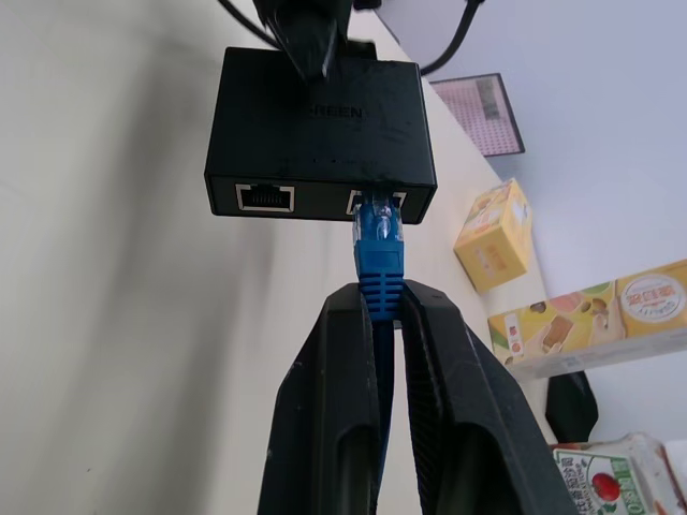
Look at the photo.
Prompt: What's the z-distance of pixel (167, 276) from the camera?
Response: 17.8 centimeters.

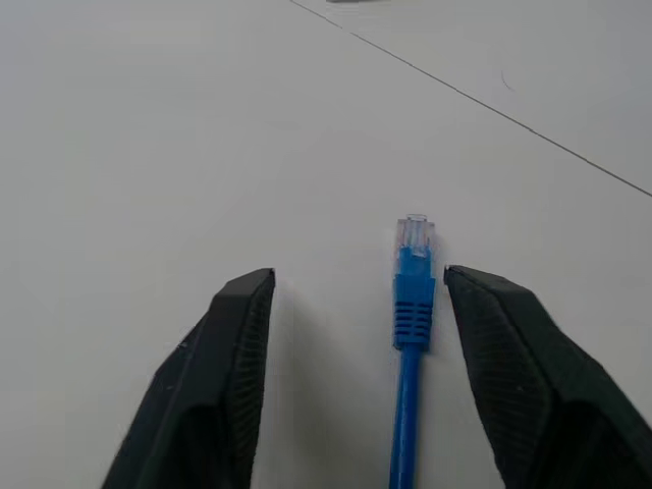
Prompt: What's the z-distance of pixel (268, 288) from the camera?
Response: 9.0 centimeters.

